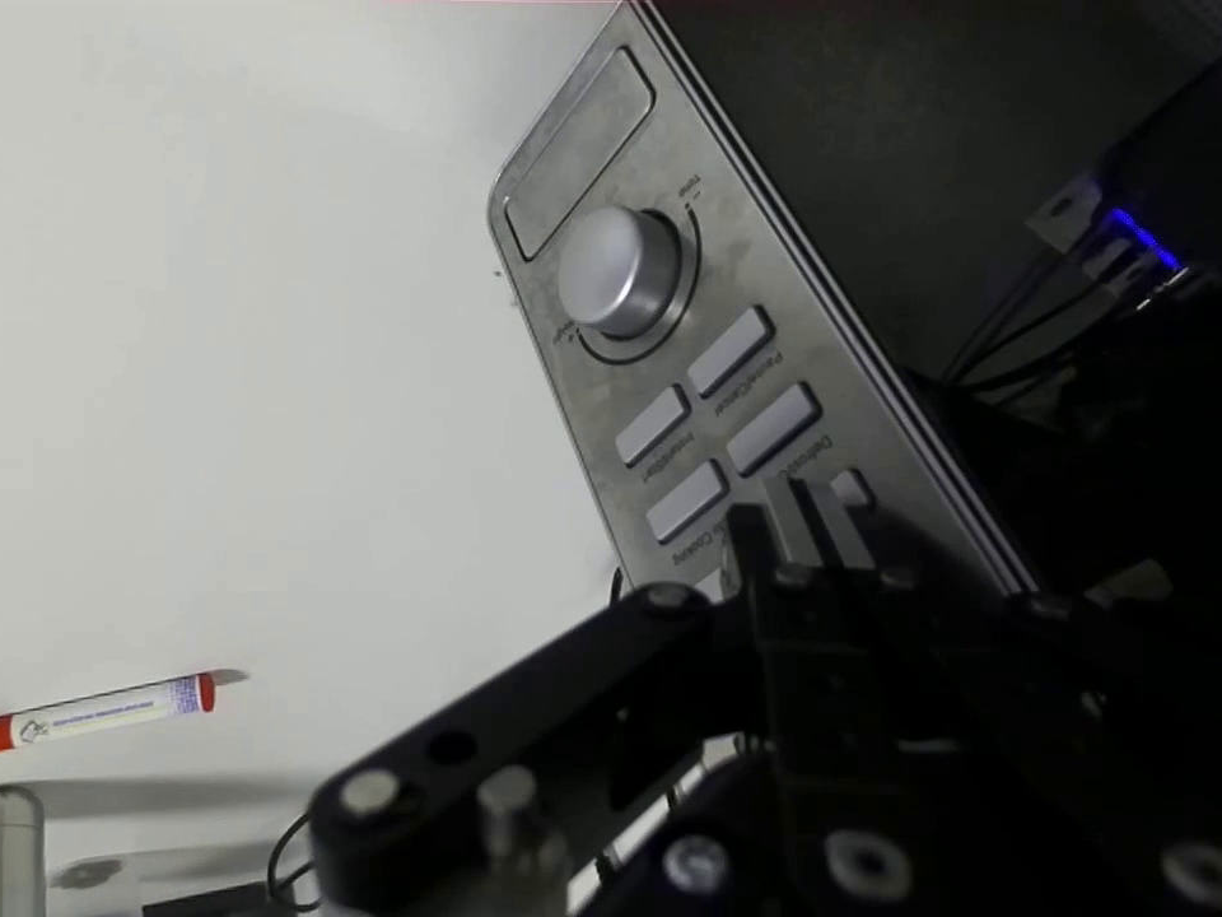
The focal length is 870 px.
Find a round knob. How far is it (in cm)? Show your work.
Pixel: (618, 274)
Opposite edges: (599, 334), (635, 210)
Apparent size = √((635 − 599)² + (334 − 210)²) = 129 px
True size ≈ 3.0 cm
Distance = focal length × true size / apparent size = 870 × 3.0 / 129 = 20.2 cm
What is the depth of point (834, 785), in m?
0.08
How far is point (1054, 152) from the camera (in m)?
0.38
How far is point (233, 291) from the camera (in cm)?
29.2
